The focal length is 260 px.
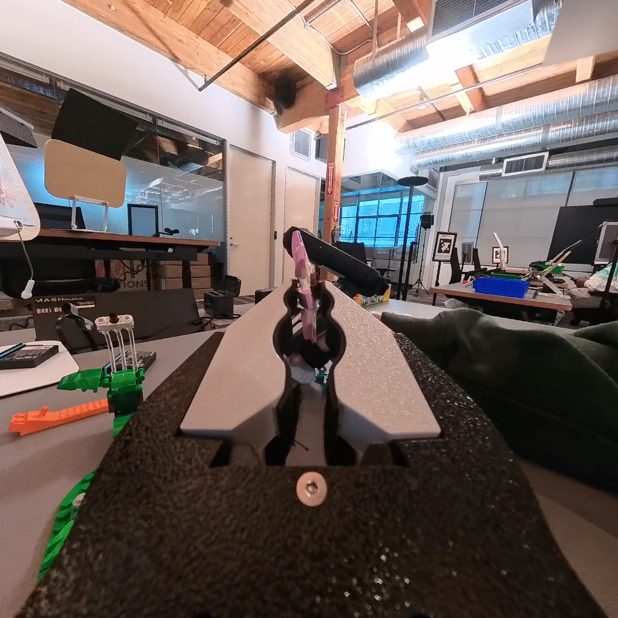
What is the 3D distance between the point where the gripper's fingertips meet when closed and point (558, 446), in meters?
0.228

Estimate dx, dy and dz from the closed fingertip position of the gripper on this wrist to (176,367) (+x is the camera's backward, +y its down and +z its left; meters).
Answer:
(-0.183, 0.090, 0.171)

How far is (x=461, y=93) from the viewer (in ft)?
12.262

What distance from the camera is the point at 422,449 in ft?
0.198

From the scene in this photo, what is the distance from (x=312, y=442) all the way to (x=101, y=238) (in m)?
1.582

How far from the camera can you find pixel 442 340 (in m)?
0.251

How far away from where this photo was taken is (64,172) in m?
1.154

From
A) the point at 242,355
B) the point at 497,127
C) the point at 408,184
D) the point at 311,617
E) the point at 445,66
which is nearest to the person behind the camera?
the point at 311,617

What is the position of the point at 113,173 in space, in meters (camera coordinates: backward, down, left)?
(-1.328, -0.693, 1.002)

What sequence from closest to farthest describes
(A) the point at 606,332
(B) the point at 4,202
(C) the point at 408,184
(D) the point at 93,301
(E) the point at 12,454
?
(E) the point at 12,454 < (A) the point at 606,332 < (B) the point at 4,202 < (D) the point at 93,301 < (C) the point at 408,184

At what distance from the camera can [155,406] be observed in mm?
69

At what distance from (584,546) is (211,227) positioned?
4497mm

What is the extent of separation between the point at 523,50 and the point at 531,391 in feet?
16.590

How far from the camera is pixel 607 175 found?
447.0cm

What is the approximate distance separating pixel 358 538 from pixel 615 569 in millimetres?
206

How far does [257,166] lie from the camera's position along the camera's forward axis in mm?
4425

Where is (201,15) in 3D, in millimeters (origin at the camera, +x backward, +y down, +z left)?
(-2976, -3371, 1232)

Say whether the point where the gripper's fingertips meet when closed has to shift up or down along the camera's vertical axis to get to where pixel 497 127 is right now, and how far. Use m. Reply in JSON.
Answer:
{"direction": "up", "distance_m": 2.718}

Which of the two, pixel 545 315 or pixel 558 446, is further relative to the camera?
pixel 545 315

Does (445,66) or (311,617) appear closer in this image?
(311,617)

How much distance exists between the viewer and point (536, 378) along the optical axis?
205 millimetres

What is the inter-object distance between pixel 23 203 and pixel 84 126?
1.161 m

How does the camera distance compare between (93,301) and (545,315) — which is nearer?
(93,301)

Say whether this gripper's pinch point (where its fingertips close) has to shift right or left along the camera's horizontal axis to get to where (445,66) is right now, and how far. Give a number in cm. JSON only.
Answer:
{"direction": "right", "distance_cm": 126.7}

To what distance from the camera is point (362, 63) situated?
8.762 ft

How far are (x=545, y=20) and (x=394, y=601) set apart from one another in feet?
10.931

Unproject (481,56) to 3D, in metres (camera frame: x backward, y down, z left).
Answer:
(-2.270, -2.208, -1.506)
